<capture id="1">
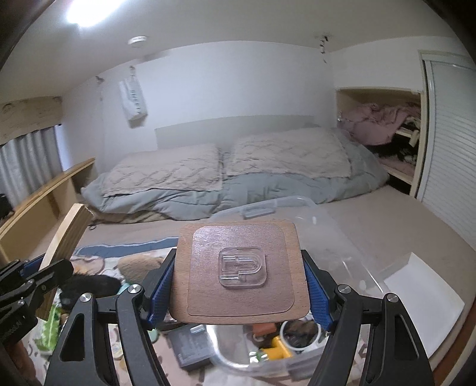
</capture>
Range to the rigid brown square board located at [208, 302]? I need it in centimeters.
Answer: ~8.2 centimetres.
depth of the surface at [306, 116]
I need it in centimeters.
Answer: ~120.9 centimetres.
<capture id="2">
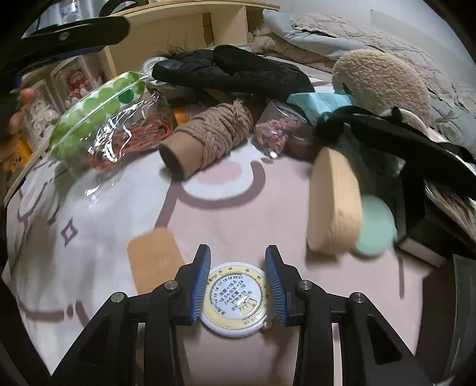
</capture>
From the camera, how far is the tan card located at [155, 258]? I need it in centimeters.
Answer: ~12.4 centimetres.
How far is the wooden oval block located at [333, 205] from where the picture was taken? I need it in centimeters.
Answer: ~10.3 centimetres.
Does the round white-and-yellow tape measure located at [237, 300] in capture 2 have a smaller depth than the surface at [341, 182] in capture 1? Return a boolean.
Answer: True
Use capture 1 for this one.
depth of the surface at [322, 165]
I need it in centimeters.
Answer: ~87.6 centimetres.
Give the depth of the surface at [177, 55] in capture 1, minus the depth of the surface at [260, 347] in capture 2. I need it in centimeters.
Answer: 78.3 centimetres.
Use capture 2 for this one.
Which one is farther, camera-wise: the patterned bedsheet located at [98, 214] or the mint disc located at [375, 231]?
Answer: The patterned bedsheet.
